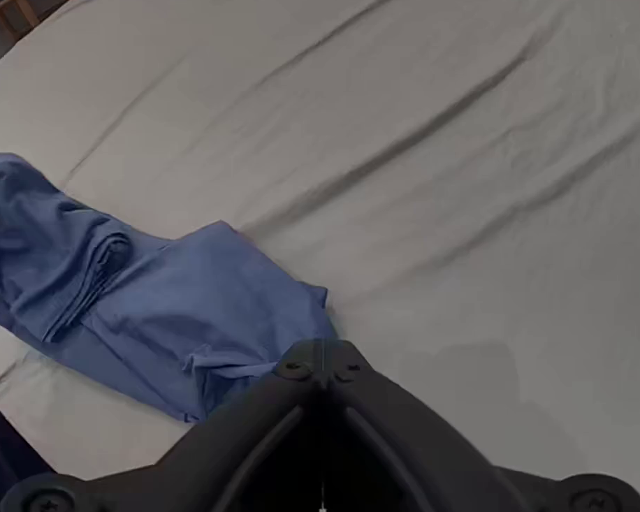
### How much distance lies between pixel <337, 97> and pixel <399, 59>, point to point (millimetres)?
103 millimetres

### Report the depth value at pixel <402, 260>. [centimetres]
32.9 centimetres

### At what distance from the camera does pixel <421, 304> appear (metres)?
0.307 metres

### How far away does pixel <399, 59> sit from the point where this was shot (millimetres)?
456 millimetres

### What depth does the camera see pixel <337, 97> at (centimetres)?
44.1 centimetres

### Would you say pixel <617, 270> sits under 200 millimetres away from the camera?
Nope

